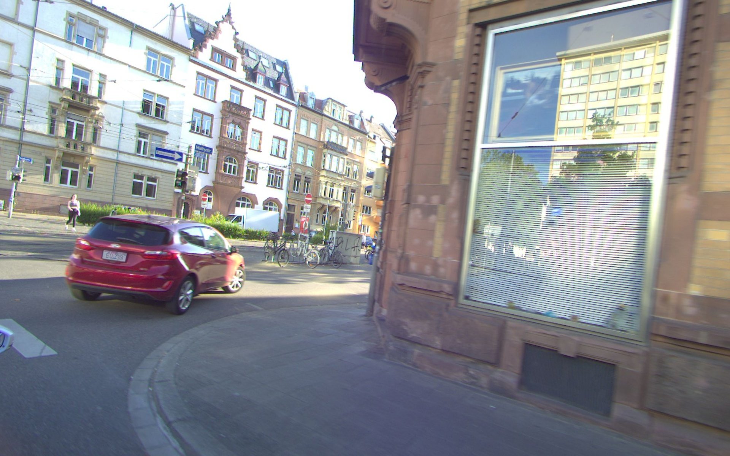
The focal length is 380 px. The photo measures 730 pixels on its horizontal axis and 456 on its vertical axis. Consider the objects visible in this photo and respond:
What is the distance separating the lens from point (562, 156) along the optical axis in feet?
13.9

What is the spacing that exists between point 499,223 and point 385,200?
3269 millimetres

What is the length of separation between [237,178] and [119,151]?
11.6m

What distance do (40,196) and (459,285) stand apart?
127ft

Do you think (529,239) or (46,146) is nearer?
(529,239)

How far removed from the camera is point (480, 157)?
4221 mm

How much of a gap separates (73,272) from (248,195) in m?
41.7

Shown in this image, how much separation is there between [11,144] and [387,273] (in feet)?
122

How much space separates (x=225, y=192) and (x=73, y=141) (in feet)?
46.4

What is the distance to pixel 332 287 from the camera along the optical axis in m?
11.7

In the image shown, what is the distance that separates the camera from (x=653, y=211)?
352 centimetres

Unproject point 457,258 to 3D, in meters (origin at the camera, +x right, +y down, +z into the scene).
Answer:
(1.03, 0.23, 4.26)

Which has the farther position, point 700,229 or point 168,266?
point 168,266

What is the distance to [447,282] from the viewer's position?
4293mm

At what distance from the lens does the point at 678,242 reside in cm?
320

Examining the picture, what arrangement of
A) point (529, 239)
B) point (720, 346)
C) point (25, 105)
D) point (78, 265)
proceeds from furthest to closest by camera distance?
point (25, 105) > point (78, 265) > point (529, 239) > point (720, 346)

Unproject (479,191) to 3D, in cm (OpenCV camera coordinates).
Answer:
(131, -52, 436)

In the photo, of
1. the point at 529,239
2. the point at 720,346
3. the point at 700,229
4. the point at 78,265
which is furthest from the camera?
the point at 78,265

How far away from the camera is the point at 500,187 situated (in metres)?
4.36

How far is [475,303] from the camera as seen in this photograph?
14.1ft

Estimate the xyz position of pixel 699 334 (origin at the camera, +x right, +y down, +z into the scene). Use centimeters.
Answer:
(267, 75, 302)

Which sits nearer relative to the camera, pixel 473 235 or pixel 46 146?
pixel 473 235

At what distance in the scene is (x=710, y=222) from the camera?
3090 millimetres
